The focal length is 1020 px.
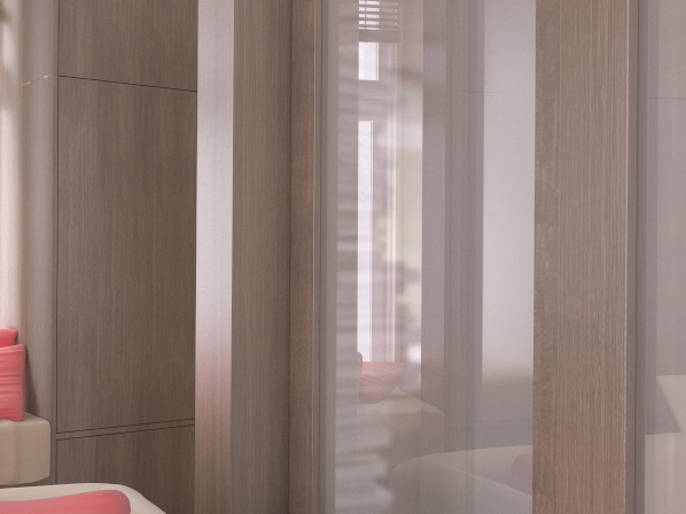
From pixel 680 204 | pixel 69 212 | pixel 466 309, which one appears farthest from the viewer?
pixel 69 212

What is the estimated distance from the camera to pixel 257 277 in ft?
5.76

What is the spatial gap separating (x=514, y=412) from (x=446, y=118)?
394 mm

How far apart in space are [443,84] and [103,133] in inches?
106

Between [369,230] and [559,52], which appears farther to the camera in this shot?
[369,230]

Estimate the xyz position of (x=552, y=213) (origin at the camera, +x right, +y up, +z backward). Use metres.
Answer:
(0.23, 0.05, -1.12)

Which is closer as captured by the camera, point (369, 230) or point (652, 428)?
point (652, 428)

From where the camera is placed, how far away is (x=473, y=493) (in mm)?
1281

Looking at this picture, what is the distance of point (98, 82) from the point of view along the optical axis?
150 inches

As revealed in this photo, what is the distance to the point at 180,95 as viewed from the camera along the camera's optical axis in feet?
13.2

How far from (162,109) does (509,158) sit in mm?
2941

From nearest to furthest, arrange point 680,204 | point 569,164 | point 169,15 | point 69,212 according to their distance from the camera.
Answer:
point 680,204
point 569,164
point 69,212
point 169,15

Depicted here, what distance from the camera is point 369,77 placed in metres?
1.54

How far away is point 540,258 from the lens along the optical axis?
1139 millimetres

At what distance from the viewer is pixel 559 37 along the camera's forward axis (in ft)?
3.65

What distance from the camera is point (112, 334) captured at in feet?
12.6

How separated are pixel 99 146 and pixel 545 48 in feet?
9.56

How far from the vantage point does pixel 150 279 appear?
3948 millimetres

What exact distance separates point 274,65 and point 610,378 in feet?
3.23

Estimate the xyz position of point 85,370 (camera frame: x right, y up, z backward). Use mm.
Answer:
(-966, -424, -3777)

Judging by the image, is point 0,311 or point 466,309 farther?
point 0,311

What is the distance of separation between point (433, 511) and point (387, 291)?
0.32 meters

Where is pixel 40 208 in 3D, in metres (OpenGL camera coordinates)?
(-1.13, 0.18, -3.77)
